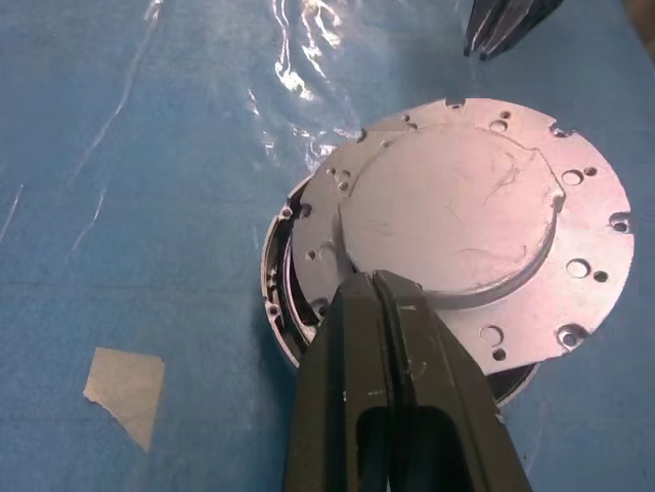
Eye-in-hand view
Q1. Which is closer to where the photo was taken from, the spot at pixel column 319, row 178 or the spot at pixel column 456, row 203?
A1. the spot at pixel column 456, row 203

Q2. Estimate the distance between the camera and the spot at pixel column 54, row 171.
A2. around 16.6 cm

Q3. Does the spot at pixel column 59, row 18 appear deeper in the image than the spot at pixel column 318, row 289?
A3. yes

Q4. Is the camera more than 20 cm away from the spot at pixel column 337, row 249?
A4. no

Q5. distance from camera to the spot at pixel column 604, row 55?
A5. around 24.4 cm

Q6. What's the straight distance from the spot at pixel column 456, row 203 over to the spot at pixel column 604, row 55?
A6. around 21.9 cm

